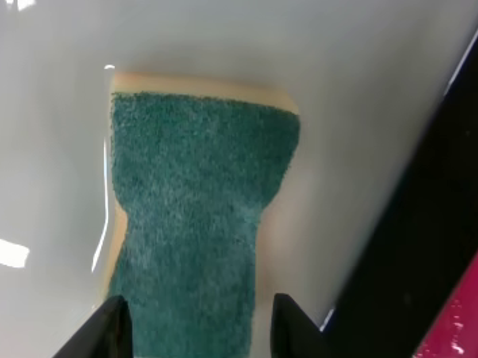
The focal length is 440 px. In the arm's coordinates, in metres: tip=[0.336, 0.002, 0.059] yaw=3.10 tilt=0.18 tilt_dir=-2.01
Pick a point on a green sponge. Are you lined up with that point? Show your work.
Green sponge: pixel (203, 149)
Spot straight below the gripper: (189, 236)
Error right in the picture ≈ 0.004 m
Error up in the picture ≈ 0.028 m
Picture right, in the arm's axes = (cos(yaw), sin(yaw)) = (cos(3.10), sin(3.10)) = (-0.999, 0.042)
Picture up, in the arm's axes = (-sin(yaw), cos(yaw)) = (-0.042, -0.999)
Move = error right × picture right + error up × picture up = 0.004 × (-0.999, 0.042) + 0.028 × (-0.042, -0.999) = (-0.005, -0.028) m
Target = tip + move = (0.336, 0.002) + (-0.005, -0.028) = (0.331, -0.026) m
Distance to move = √((-0.005)² + (-0.028)²) = 0.028 m
Lined up (within 0.02 m)? 0.028 ≥ 0.02, so no
